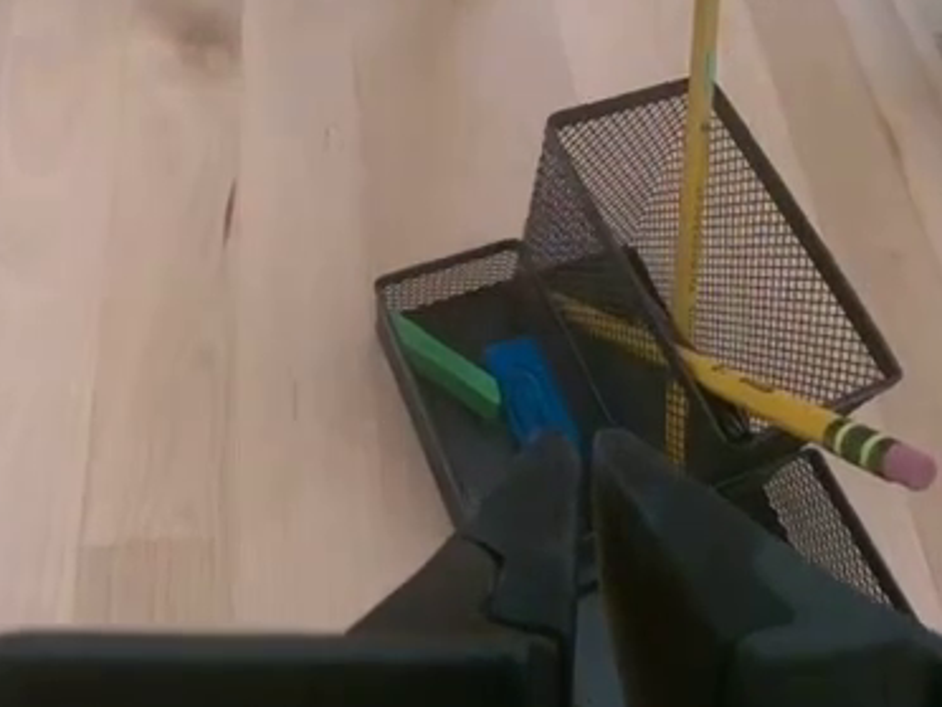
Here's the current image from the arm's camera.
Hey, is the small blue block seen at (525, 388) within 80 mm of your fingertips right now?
No.
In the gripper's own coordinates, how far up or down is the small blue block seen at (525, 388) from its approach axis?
Down 57 mm.
